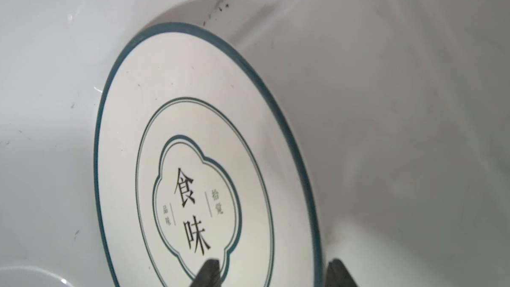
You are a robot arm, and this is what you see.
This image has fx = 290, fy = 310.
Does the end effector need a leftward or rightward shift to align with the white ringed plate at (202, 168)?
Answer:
left
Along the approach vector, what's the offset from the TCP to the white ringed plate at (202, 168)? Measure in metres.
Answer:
0.059 m
